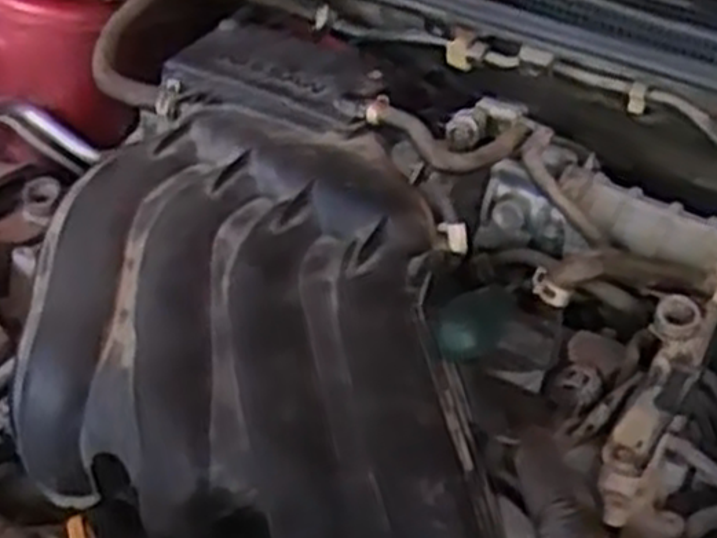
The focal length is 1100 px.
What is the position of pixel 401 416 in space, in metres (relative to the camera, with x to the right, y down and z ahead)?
(0.023, 0.078, 0.579)

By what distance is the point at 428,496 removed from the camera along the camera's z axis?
550 millimetres

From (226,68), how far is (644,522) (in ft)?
1.344

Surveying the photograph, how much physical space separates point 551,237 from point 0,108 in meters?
0.441

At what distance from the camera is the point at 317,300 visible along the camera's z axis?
0.637 meters

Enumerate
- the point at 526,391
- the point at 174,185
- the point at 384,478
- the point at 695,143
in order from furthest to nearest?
the point at 695,143
the point at 174,185
the point at 526,391
the point at 384,478

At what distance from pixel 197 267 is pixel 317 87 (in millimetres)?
170

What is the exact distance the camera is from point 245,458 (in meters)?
0.585

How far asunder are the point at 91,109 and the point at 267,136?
24.6 centimetres

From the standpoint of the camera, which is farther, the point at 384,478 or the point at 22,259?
the point at 22,259

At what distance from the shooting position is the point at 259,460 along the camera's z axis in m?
0.583

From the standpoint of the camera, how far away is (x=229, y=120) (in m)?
0.744

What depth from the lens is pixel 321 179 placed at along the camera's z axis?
67.3cm

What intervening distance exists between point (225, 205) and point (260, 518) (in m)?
0.201

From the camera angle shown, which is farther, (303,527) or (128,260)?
(128,260)

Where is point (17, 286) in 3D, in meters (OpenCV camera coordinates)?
(-0.233, 0.012, 0.767)

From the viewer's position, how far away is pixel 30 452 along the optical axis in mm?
635

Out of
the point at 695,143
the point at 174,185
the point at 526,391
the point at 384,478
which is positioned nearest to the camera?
the point at 384,478

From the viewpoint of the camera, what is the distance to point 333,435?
582mm

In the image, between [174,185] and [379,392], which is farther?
[174,185]

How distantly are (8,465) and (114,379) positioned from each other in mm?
167

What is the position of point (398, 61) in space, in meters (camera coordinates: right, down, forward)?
(0.035, -0.181, 0.954)

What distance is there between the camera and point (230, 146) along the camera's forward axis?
0.730 m
